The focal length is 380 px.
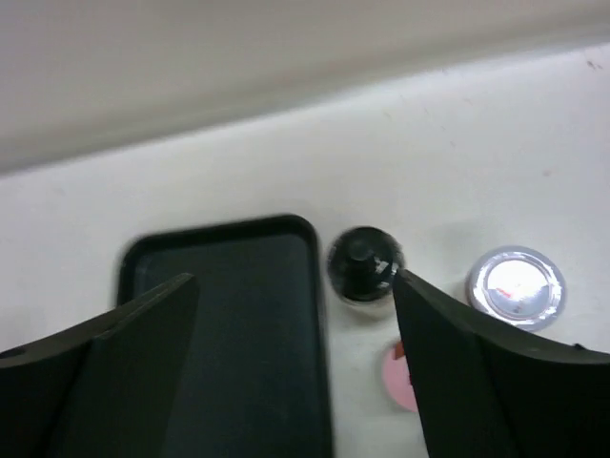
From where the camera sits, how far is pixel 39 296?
18.27 inches

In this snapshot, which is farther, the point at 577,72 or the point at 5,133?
the point at 5,133

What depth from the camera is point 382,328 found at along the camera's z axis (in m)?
0.36

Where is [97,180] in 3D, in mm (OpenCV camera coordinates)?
(-281, -69, 501)

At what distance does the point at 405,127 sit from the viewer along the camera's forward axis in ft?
1.38

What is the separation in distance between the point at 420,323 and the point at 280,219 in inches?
11.47

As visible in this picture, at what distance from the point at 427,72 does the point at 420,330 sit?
0.40 metres

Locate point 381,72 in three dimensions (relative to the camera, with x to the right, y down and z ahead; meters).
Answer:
(0.089, -0.191, 0.445)

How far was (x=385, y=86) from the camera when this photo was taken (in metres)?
0.45

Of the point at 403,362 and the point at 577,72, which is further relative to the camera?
the point at 577,72

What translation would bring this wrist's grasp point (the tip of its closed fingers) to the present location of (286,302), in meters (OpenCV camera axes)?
(-0.016, 0.054, 0.240)

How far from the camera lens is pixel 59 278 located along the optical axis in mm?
465

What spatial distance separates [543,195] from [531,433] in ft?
1.20

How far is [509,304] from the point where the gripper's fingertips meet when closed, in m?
0.18

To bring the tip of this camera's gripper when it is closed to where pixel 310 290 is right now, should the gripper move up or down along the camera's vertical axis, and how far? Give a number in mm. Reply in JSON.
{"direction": "down", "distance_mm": 40}

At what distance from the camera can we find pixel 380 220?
39.4 cm

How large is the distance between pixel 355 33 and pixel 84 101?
1.107 feet

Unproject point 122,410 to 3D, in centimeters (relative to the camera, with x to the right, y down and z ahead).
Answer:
(-4.5, 4.3, 9.0)

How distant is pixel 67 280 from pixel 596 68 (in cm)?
65.2

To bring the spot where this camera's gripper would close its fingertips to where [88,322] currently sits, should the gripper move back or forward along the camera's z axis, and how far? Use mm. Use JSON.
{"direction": "back", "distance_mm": 53}

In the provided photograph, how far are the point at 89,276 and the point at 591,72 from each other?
61.4 centimetres

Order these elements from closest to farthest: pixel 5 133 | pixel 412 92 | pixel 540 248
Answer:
pixel 540 248 → pixel 412 92 → pixel 5 133

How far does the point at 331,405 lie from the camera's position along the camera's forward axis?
1.124ft

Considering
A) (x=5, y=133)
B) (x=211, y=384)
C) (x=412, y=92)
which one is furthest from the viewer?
(x=5, y=133)

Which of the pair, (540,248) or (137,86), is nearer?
(540,248)

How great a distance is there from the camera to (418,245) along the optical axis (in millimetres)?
377

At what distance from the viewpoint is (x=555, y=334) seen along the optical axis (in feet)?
1.07
